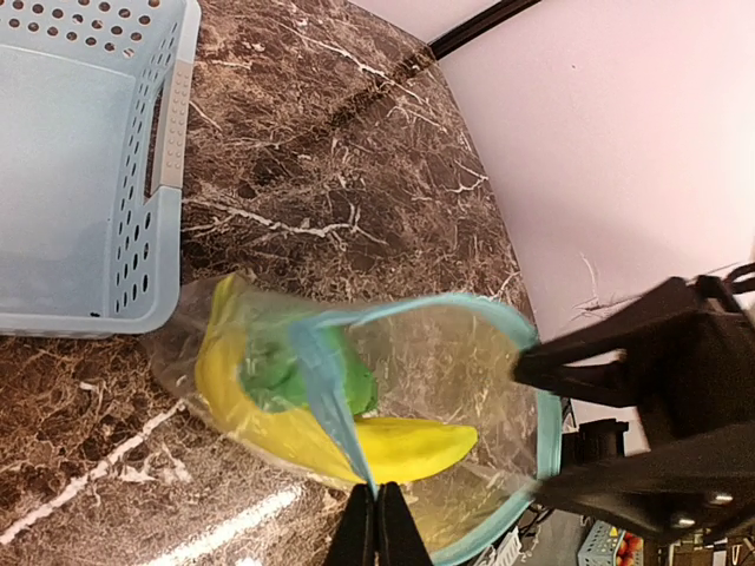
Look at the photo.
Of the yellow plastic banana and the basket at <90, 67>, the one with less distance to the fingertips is the yellow plastic banana.
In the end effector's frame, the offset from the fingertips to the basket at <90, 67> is 7.8 inches left, 5.5 inches up and 7.4 inches forward.
